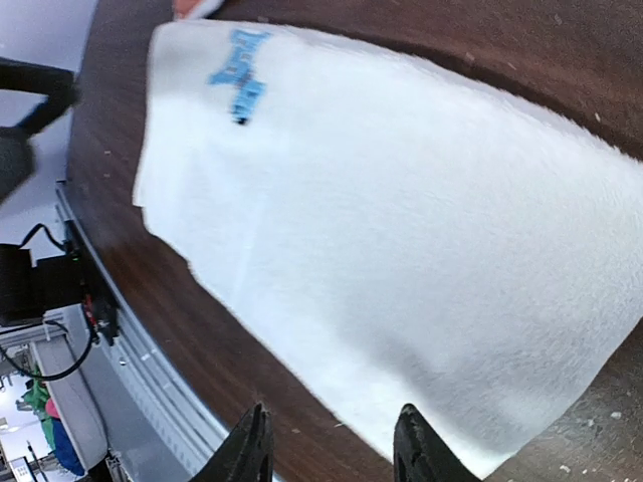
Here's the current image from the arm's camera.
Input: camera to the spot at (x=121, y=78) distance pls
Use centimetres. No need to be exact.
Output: The camera is separated from the spot at (x=121, y=78) by 24 cm.
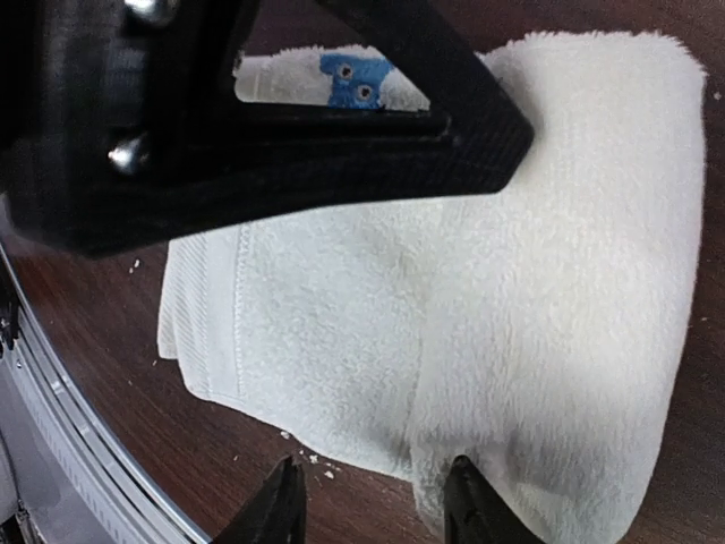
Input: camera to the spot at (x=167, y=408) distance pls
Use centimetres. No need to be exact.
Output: The camera is separated from the spot at (x=167, y=408) by 17 cm.
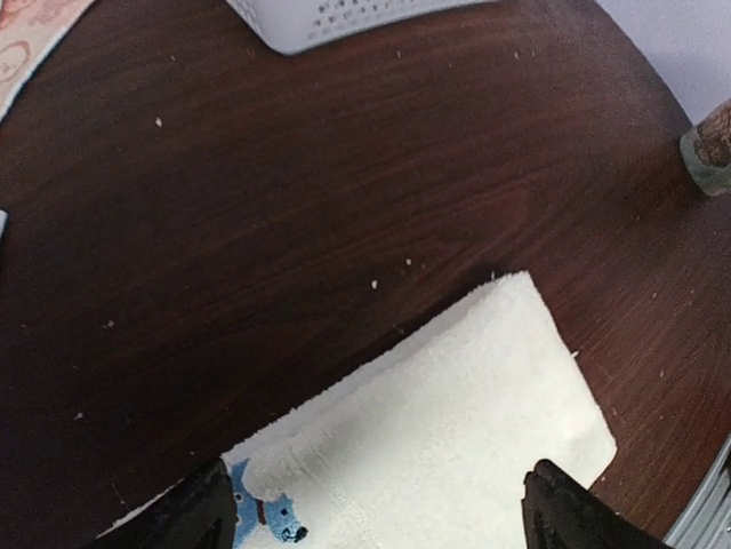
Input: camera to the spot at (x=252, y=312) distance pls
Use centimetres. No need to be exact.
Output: The camera is separated from the spot at (x=252, y=312) by 17 cm.
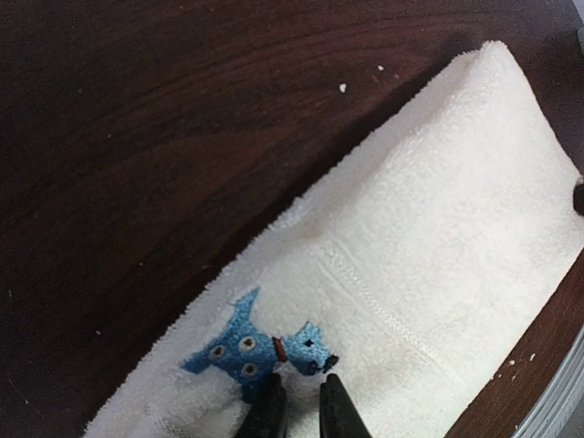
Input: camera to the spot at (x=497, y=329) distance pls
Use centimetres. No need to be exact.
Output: The camera is separated from the spot at (x=497, y=329) by 12 cm.
